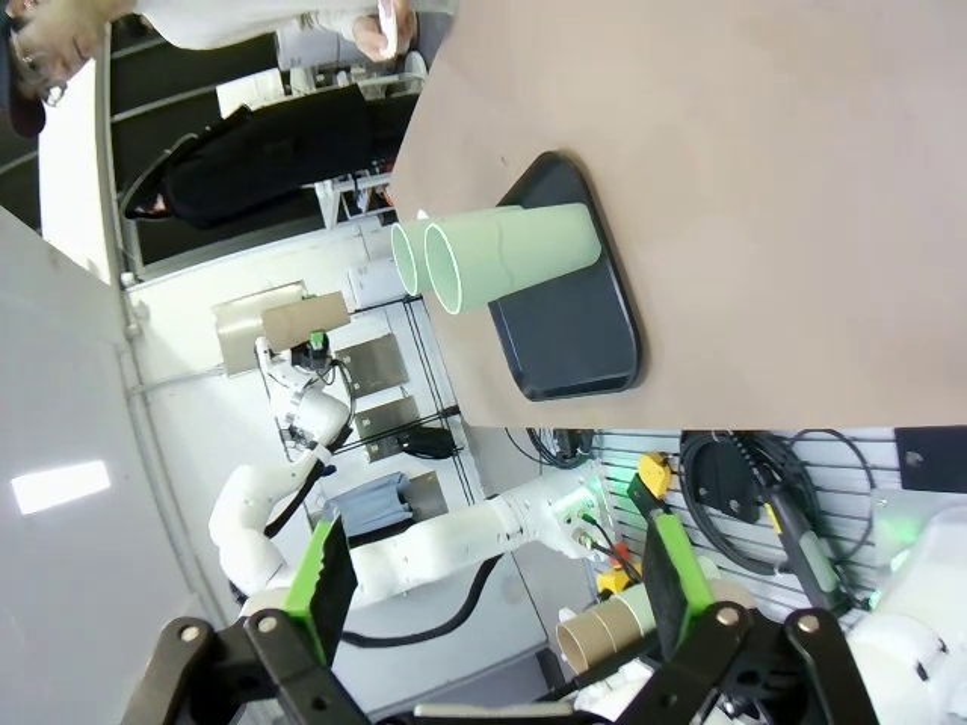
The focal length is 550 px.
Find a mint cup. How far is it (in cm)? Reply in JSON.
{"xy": [481, 257], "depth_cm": 46.9}
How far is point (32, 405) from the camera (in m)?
1.975
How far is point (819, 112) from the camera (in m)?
0.262
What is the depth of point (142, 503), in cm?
303.1
